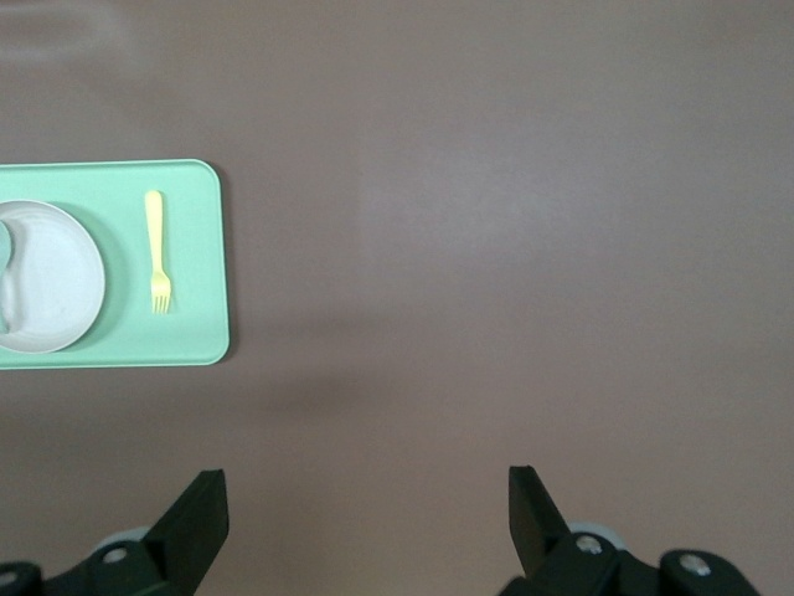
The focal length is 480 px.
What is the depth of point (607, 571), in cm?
9.5
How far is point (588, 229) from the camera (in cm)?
61.0
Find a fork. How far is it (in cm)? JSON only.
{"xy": [161, 284], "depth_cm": 62.5}
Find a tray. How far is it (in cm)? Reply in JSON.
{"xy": [101, 193], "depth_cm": 61.7}
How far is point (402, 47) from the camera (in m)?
0.59
